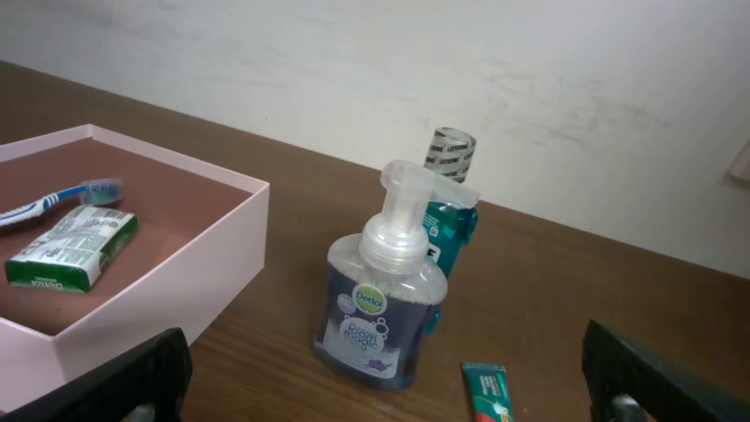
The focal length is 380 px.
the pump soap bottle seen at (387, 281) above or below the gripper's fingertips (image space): above
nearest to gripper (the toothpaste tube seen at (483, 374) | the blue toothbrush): the toothpaste tube
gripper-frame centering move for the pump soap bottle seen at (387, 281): 0.009 m right, 0.068 m down
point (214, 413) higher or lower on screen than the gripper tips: lower
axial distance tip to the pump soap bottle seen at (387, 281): 0.125 m
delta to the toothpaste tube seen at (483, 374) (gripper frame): 0.088 m right, 0.172 m down, 0.148 m forward
